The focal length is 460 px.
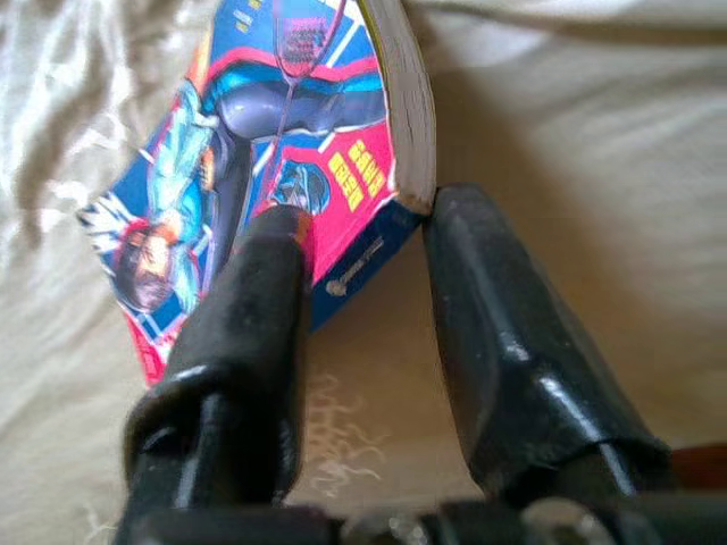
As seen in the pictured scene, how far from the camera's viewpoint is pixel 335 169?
0.13 meters

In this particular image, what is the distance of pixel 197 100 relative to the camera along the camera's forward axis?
224 mm

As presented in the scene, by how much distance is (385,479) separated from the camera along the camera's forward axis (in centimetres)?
18.0

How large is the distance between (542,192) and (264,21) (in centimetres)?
12.0

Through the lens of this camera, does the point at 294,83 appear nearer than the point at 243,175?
Yes

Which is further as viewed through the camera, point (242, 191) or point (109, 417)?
point (109, 417)

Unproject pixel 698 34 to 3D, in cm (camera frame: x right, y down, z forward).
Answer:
(8.8, -6.1, 11.5)

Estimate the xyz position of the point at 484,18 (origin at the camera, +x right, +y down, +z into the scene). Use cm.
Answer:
(4.0, -7.9, 14.1)

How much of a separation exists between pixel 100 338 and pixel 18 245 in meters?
0.10

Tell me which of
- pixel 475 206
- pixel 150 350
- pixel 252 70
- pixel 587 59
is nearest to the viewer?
pixel 475 206

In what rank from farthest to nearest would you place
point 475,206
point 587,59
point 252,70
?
point 252,70, point 587,59, point 475,206

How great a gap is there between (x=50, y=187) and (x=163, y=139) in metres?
0.10

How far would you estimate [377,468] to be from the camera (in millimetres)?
181

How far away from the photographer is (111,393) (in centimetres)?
25.7

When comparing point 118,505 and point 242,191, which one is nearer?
point 242,191

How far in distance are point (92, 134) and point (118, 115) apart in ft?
0.08

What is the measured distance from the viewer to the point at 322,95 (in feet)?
0.47

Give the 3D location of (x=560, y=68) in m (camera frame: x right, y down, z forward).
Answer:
(0.061, -0.060, 0.134)

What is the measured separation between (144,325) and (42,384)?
106mm

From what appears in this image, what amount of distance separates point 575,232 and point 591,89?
0.04m

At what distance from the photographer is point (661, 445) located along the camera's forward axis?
0.203 ft

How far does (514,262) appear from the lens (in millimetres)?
66

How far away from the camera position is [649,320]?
131 millimetres
